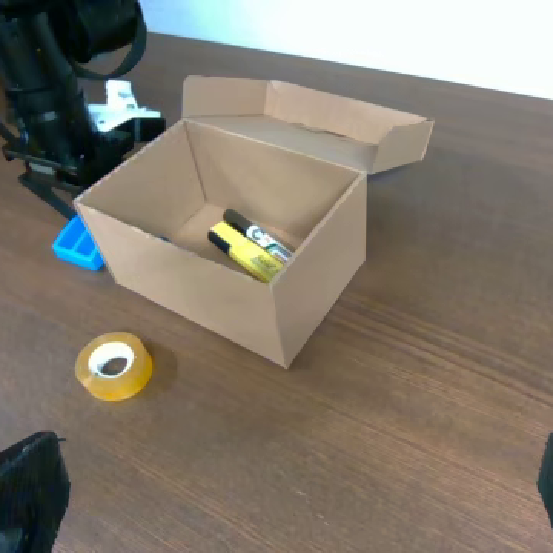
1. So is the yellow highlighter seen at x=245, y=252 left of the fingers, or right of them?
left
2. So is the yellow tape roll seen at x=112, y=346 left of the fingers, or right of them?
left
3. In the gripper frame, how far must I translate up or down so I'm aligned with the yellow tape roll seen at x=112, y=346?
down by 0.150 metres
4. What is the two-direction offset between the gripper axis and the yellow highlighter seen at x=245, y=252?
left by 0.061 metres, down by 0.104 metres
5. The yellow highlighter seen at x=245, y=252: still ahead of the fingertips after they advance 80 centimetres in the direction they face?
no
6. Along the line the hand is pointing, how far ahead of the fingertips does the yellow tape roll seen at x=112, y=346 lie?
0.271 metres
